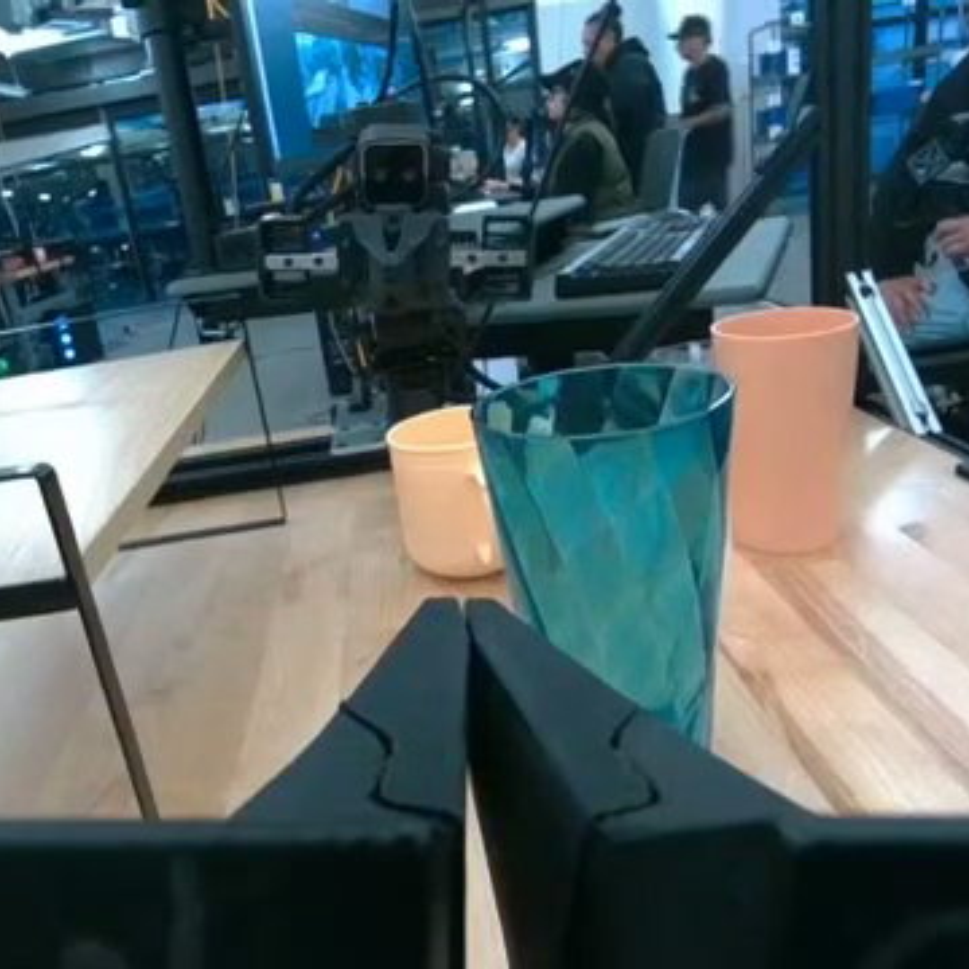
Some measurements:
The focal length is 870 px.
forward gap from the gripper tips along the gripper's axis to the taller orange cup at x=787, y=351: 358 mm
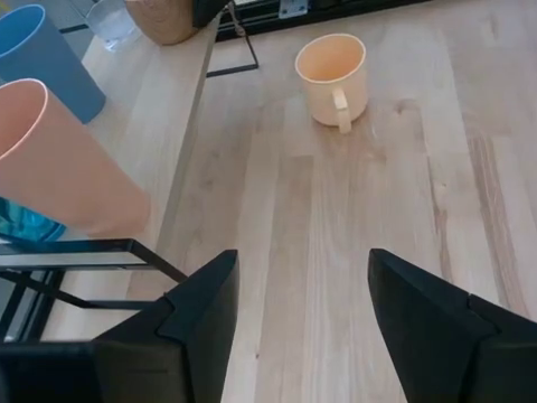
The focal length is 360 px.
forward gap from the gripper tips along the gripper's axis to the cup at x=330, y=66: 426 mm
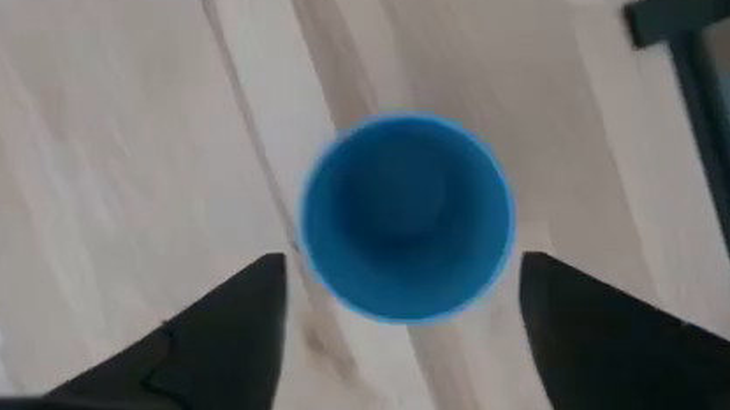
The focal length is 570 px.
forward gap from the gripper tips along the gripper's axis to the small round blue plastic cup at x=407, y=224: 201 mm
